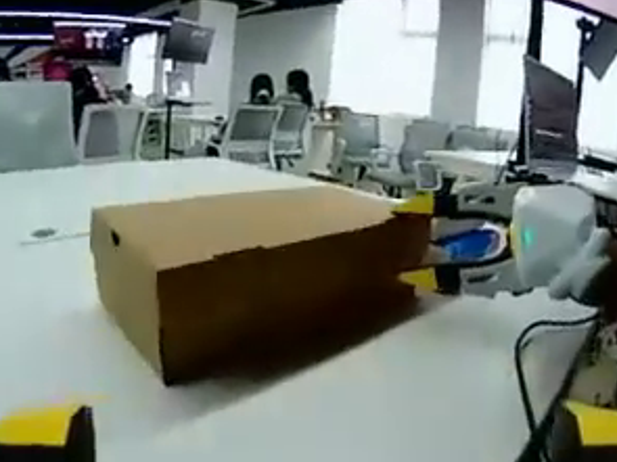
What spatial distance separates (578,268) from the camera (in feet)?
0.849

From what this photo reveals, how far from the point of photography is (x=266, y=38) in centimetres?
603.6

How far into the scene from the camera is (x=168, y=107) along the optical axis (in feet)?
11.428

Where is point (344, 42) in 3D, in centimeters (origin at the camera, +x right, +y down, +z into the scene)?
(47.8, -254.4, 558.8)

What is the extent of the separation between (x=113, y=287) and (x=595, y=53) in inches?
71.06

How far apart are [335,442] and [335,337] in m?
0.131

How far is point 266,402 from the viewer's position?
0.277 m

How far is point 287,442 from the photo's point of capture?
24.2 cm

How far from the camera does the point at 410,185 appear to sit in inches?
142.50

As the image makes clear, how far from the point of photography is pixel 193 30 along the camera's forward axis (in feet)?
11.071

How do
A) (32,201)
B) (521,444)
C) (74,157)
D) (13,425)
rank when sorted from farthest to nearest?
(74,157)
(32,201)
(521,444)
(13,425)

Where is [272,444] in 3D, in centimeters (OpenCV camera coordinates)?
(-2.1, 12.6, 23.9)

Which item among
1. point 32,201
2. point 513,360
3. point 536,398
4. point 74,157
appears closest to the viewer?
point 536,398

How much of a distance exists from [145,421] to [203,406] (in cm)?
4.0

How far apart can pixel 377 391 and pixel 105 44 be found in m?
3.727

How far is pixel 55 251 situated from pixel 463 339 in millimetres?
467

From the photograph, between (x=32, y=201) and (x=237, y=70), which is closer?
(x=32, y=201)

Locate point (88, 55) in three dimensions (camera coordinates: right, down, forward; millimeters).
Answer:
(-1811, -1429, 3099)

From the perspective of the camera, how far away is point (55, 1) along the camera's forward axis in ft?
16.150

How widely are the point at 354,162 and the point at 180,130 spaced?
1783mm

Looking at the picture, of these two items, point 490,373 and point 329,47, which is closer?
point 490,373

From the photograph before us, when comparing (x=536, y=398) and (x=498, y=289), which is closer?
(x=536, y=398)

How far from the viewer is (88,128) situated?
2473 millimetres
